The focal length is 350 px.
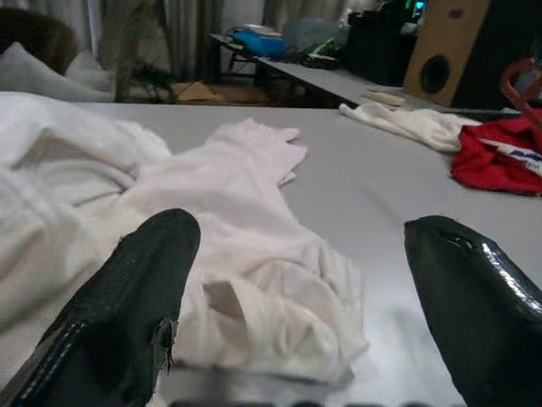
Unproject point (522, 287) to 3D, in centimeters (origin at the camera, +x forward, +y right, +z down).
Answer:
(6.3, 4.6, 1.5)

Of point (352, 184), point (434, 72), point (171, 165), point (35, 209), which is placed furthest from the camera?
point (434, 72)

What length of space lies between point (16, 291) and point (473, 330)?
160 millimetres

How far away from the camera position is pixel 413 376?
21.5 centimetres

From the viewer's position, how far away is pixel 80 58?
121.3cm

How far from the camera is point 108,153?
263 mm

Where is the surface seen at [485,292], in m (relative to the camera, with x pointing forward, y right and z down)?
(0.067, 0.041, 0.017)

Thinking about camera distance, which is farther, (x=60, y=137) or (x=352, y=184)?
(x=352, y=184)

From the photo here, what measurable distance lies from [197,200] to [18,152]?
0.132 metres

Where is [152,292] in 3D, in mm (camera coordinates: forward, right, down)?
(70, -25, 18)

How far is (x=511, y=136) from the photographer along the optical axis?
569 mm

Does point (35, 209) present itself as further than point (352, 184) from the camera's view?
No

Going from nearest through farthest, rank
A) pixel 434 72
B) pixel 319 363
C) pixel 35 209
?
pixel 35 209, pixel 319 363, pixel 434 72

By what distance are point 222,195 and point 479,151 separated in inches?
18.22

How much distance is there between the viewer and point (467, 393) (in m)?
0.073

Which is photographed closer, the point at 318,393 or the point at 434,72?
the point at 318,393

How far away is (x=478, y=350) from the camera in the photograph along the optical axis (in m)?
0.069

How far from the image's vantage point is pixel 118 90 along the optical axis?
115.5 cm

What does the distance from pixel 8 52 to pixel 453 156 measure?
1.226m

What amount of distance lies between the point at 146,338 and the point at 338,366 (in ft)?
0.563

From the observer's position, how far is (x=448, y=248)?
0.078 metres

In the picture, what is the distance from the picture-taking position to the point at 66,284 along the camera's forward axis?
0.156 m

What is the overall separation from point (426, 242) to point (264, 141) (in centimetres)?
45.9
